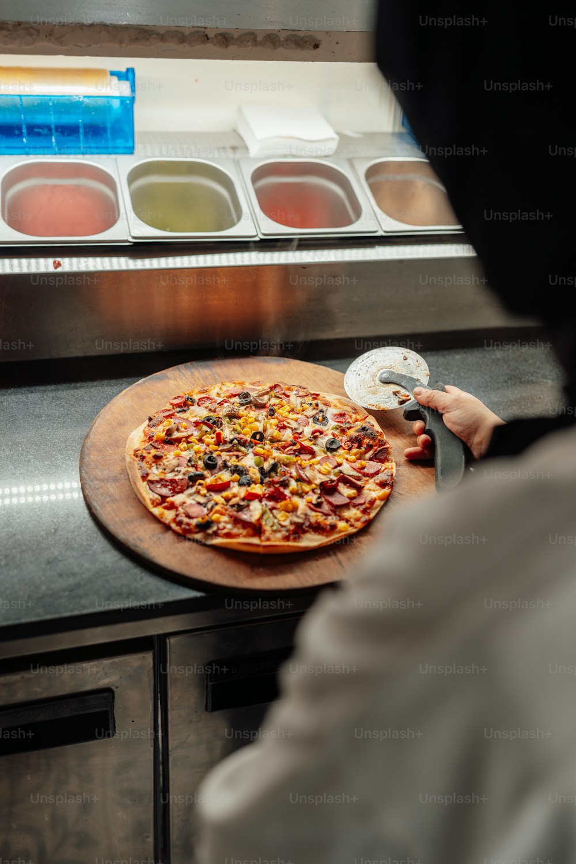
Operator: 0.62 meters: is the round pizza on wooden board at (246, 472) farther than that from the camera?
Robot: Yep.
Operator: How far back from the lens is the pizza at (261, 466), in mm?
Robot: 1168 millimeters.
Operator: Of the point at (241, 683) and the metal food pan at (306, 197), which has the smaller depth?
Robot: The point at (241, 683).
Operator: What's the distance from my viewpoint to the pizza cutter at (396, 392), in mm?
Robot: 1266 millimeters.
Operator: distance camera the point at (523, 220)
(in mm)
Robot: 754 millimeters.
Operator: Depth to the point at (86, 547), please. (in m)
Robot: 1.077 meters.
